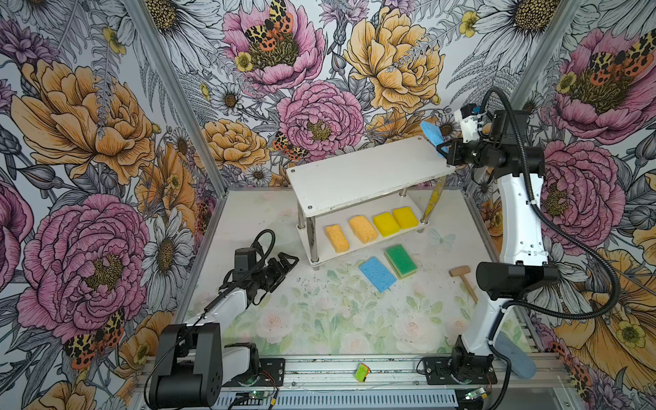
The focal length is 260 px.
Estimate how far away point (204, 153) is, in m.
1.099
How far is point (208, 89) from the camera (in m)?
0.925
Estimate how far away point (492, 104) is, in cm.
97.8
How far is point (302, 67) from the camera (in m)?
0.878
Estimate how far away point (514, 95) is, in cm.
93.7
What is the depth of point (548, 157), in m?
0.824
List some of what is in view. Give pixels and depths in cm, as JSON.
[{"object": "orange sponge", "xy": [334, 232], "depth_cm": 96.5}, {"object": "green sponge", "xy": [402, 264], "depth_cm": 94.1}]
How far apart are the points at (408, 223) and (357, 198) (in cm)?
37.7
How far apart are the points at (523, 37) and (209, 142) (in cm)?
118.2
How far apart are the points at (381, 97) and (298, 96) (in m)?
0.303
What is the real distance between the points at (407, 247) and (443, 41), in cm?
71.7
